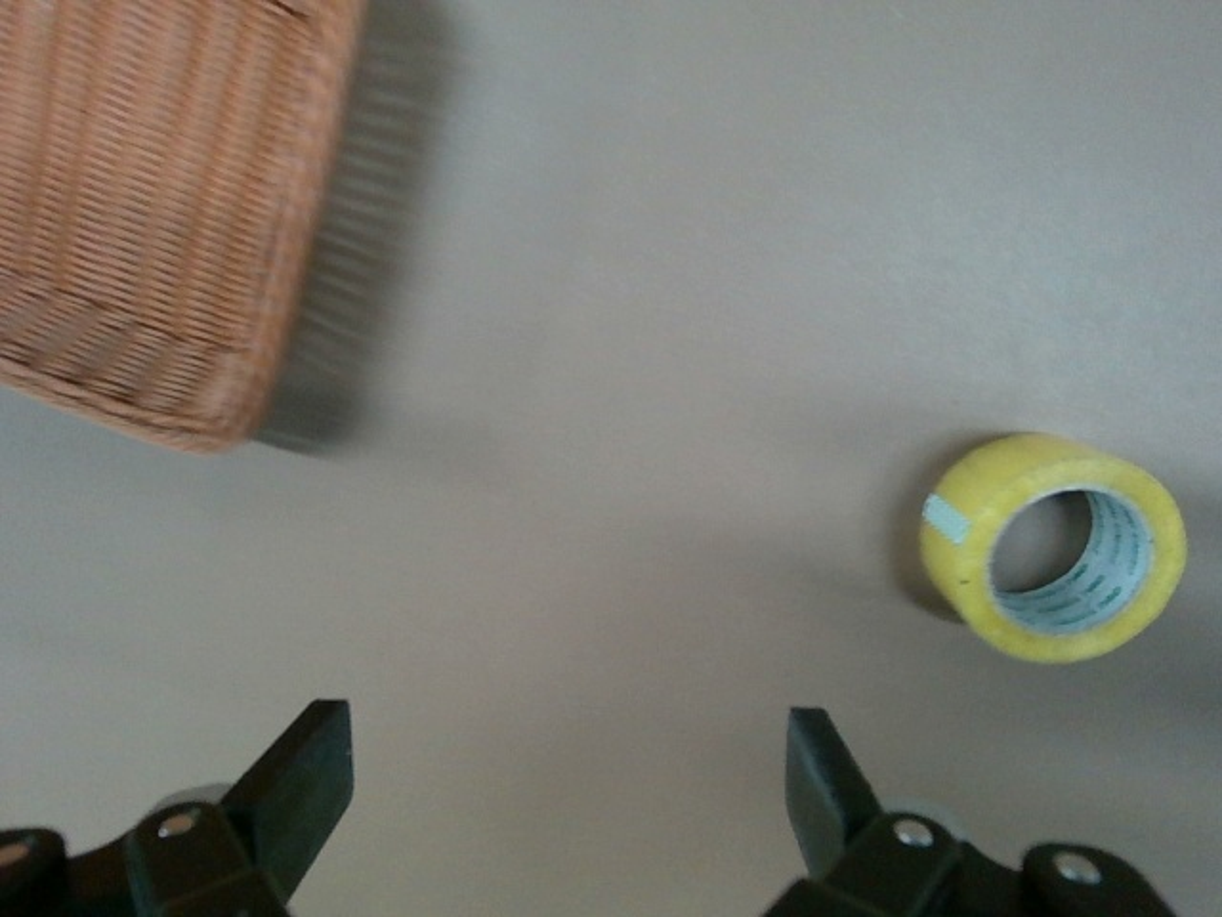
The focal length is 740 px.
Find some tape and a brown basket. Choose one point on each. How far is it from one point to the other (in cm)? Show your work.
Tape: pixel (1089, 612), depth ≈ 36.9 cm
Brown basket: pixel (172, 125), depth ≈ 36.3 cm
Gap in the image plane ≈ 51.8 cm
Depth gap = 36.9 - 36.3 = 0.6 cm
Straight-line distance = √(gap in the image plane² + depth gap²) = √(51.8² + 0.6²) = 51.8 cm
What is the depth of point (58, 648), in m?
0.448
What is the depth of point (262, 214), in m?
0.372
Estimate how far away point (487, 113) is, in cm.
35.8
